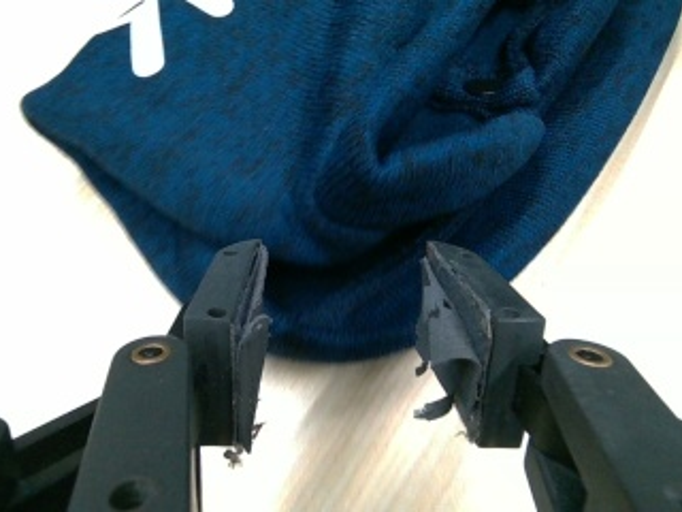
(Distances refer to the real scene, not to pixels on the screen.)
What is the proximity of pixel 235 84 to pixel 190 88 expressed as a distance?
1.8 centimetres

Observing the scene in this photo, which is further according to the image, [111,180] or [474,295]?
[111,180]

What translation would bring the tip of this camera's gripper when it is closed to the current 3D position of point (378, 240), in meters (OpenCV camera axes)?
(0.009, -0.011, 0.013)

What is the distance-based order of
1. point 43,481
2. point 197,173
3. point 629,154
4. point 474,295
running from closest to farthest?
point 43,481, point 474,295, point 197,173, point 629,154

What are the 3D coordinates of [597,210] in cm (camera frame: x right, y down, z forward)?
(8.4, -1.5, 15.8)

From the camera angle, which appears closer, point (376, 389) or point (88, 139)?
point (376, 389)

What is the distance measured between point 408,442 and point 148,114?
5.58 inches

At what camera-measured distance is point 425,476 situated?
12.5 centimetres

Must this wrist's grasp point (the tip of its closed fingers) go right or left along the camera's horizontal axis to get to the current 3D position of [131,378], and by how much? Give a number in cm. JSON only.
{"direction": "left", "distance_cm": 3.1}

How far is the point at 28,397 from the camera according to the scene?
13.7 centimetres

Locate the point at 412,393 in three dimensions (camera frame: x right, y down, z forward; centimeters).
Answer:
(1.9, 3.8, 12.9)

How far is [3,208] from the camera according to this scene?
0.173 m

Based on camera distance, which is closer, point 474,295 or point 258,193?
point 474,295

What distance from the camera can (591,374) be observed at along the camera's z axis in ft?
0.220

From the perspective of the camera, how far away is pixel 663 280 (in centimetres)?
14.8

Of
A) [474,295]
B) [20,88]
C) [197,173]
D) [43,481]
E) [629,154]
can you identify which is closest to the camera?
[43,481]

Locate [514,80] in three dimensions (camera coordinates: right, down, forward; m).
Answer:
(0.052, -0.053, 0.144)

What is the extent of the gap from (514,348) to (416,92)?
9.0cm

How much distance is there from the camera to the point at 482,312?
77 millimetres

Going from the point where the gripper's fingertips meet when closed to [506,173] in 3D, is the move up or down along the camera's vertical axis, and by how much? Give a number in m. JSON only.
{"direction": "up", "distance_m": 0.027}

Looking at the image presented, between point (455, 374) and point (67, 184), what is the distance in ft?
0.551

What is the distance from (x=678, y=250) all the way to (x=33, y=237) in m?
0.223

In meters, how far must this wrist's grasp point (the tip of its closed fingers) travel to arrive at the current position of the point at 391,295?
0.017

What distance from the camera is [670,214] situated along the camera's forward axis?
0.159 meters

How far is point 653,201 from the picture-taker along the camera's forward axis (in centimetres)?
16.1

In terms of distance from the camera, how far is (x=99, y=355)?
5.63 inches

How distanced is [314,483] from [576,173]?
0.372 feet
